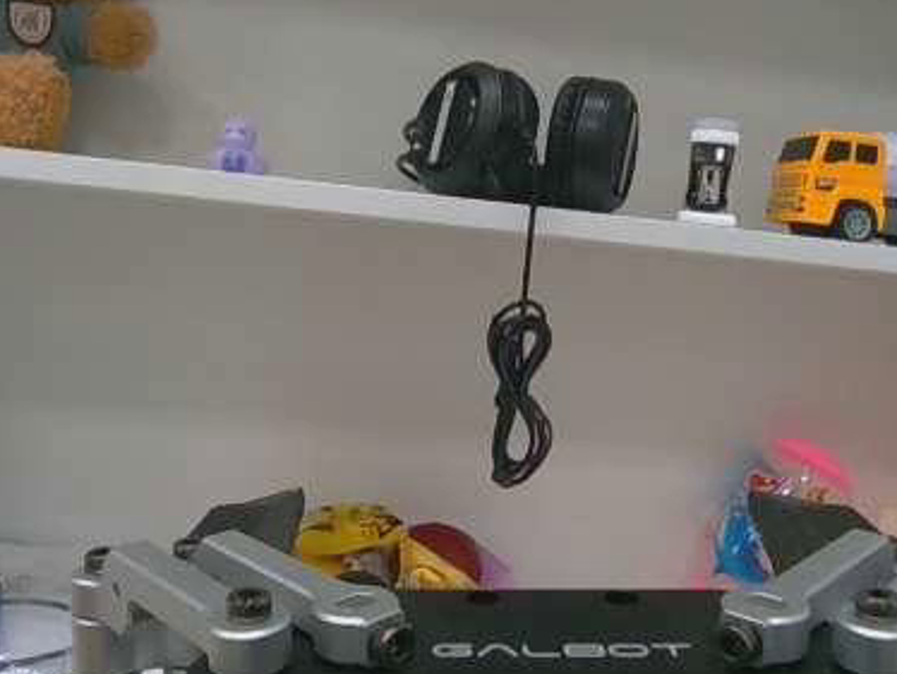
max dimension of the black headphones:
0.164m
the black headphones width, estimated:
0.082m
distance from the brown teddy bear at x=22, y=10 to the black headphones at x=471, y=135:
0.365m
